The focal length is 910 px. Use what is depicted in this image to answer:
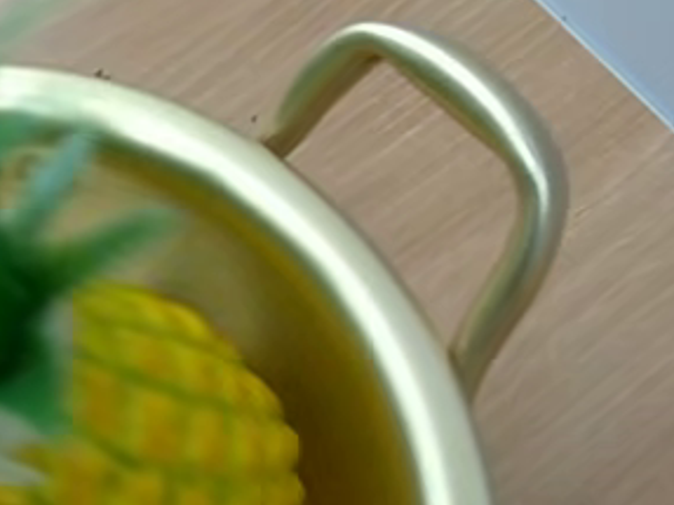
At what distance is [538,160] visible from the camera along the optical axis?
13.4 centimetres

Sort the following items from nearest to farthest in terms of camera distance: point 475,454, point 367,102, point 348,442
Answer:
point 475,454 < point 348,442 < point 367,102

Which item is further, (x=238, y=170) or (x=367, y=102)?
(x=367, y=102)

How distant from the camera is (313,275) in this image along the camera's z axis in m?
0.144

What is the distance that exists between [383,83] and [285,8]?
0.122ft

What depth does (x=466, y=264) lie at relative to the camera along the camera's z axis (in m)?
0.230

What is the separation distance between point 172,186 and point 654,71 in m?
0.155

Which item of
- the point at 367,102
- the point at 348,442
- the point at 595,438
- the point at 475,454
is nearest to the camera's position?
the point at 475,454

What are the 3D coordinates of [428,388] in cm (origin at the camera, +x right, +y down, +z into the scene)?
(1.3, 2.0, 13.4)

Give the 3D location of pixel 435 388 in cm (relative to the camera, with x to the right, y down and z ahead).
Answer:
(1.4, 2.0, 13.4)

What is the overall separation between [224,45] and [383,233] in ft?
0.237

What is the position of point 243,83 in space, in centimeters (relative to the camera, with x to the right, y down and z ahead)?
(-2.6, -4.6, 25.1)

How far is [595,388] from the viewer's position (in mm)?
219

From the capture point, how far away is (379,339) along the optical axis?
0.454ft

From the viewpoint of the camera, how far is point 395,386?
0.444 ft

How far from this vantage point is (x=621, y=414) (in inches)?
8.52

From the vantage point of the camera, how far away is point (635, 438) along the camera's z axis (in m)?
0.214

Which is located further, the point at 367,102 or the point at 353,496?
the point at 367,102

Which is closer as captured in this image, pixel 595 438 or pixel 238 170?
pixel 238 170

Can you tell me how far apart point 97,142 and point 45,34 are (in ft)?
0.381

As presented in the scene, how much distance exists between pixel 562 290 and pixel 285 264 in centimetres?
10.5

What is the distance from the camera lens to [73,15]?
0.844 feet

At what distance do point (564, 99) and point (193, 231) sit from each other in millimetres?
137
